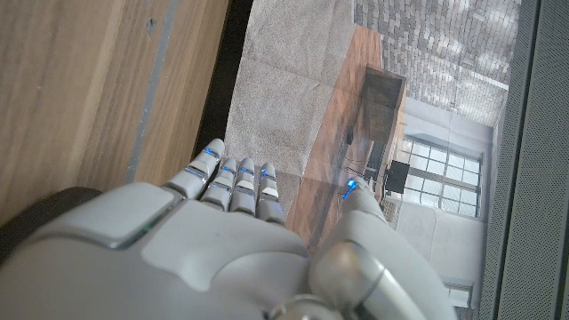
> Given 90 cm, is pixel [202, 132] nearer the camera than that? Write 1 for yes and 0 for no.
1
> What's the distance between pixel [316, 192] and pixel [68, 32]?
44.3 cm
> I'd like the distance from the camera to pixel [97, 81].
The depth is 15.3 cm.
